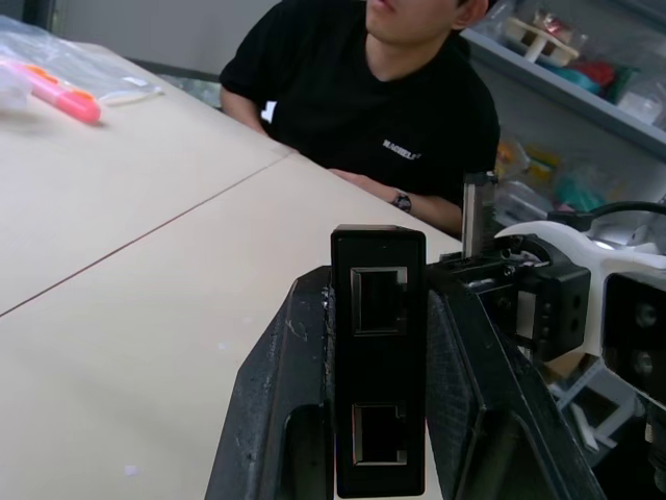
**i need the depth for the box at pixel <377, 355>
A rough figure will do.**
Looks like 8 cm.

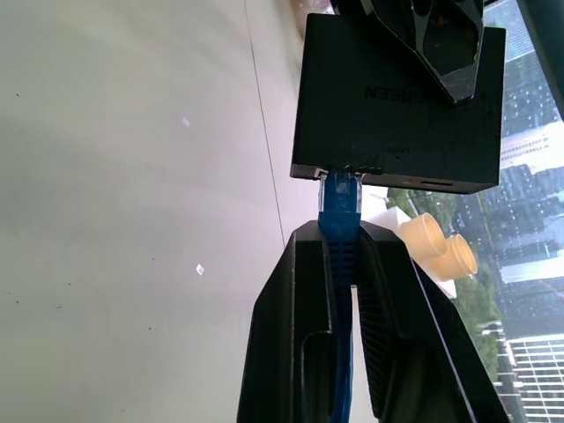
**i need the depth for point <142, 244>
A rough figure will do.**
Looks like 18 cm.

